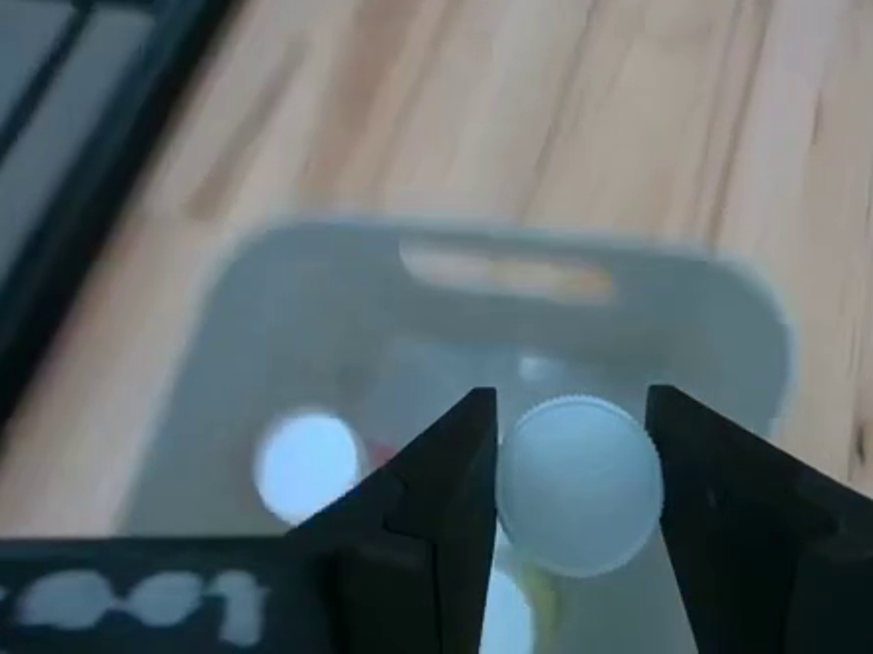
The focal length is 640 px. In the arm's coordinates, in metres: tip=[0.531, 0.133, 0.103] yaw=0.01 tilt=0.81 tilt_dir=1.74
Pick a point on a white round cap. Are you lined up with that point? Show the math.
White round cap: at (577, 488)
Where the gripper would land if lowered straight down: (581, 418)
Gap right in the picture ≈ 0.000 m
Gap up in the picture ≈ -0.014 m
Picture right, in the arm's axes = (cos(yaw), sin(yaw)) = (cos(0.01), sin(0.01)) = (1.000, 0.010)
Picture up, in the arm's axes = (-sin(yaw), cos(yaw)) = (-0.010, 1.000)
Move = gap right × picture right + gap up × picture up = 0.000 × (1.000, 0.010) + (-0.014) × (-0.010, 1.000) = (0.000, -0.014) m
Target = tip + move = (0.531, 0.133) + (0.000, -0.014) = (0.531, 0.119) m
Distance to move = √(0.000² + (-0.014)²) = 0.014 m
Lined up (within 0.02 m)? 0.014 < 0.02, so yes
